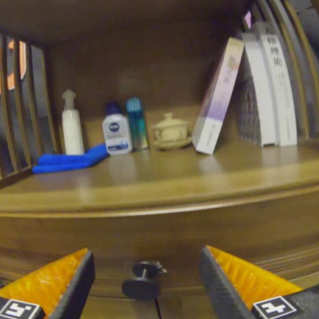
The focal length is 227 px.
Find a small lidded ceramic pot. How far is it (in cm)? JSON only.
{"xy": [171, 130], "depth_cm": 50.6}
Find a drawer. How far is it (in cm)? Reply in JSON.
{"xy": [171, 240], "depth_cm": 20.4}
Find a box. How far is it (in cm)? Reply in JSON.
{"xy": [218, 97], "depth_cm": 38.5}
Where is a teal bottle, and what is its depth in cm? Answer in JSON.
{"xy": [136, 124], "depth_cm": 55.8}
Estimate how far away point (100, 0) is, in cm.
32.1
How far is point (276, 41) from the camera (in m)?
0.313
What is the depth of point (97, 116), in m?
0.587
